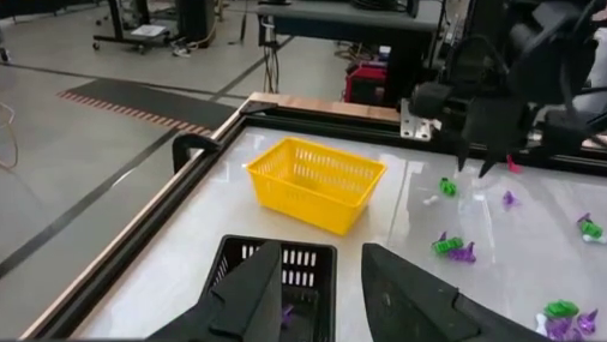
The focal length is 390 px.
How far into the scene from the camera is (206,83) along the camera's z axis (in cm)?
332.7

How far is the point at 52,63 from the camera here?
3.644 meters

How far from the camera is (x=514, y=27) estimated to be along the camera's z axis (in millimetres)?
366

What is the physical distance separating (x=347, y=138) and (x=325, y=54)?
11.943 ft

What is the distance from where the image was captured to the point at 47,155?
7.351ft

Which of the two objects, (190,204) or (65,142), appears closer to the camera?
(190,204)

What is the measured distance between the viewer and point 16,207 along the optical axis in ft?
5.983

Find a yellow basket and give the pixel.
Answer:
(313, 185)

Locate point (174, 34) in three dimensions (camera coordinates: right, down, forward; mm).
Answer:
(-1430, -1508, 4309)

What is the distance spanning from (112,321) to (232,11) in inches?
223.02

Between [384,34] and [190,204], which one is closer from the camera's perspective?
[190,204]

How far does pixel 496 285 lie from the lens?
1.354 ft

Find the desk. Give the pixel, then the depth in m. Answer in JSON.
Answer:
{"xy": [476, 286], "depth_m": 0.411}

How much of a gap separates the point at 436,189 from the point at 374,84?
212.9 cm

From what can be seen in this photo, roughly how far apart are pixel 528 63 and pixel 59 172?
234.8cm

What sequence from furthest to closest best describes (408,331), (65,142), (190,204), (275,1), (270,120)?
(65,142) → (275,1) → (270,120) → (190,204) → (408,331)

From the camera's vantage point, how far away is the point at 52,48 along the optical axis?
13.144 ft

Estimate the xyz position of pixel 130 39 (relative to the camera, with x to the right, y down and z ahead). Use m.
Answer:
(-1.840, -1.396, 4.102)

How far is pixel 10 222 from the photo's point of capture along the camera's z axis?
1.718 meters

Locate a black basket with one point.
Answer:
(283, 311)
